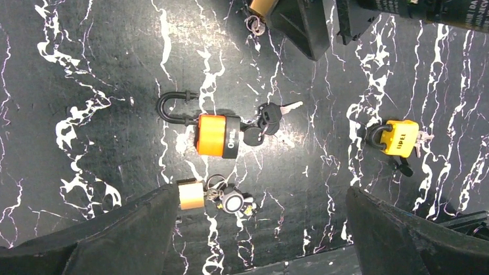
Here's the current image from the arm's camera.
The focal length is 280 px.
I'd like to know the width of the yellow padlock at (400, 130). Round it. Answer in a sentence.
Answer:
The span of the yellow padlock at (400, 130) from edge to edge is 6 centimetres.
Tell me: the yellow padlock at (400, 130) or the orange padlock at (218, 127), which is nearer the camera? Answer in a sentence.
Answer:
Looking at the yellow padlock at (400, 130) and the orange padlock at (218, 127), the camera sits closer to the orange padlock.
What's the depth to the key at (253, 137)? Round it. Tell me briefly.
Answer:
The key at (253, 137) is at a depth of 31 centimetres.
